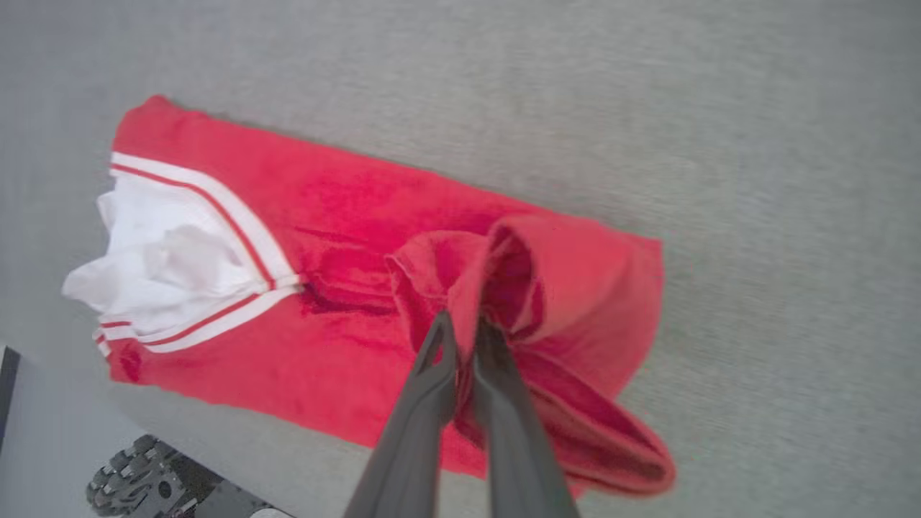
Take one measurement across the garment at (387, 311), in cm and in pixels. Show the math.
Physical span ≈ 15.3 cm
Edge pixels: (351, 441), (427, 172)
Span in pixels = √((427 - 351)² + (441 - 172)²) = 280 px
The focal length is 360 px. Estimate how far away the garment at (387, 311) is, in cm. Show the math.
Depth = focal length · physical span / span in pixels = 360 · 15.3 / 280 = 19.7 cm
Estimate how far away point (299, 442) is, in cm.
22.7
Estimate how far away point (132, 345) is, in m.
0.230
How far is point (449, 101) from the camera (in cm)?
19.2
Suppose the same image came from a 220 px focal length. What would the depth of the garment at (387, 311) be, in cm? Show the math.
Depth = focal length · physical span / span in pixels = 220 · 15.3 / 280 = 12.0 cm
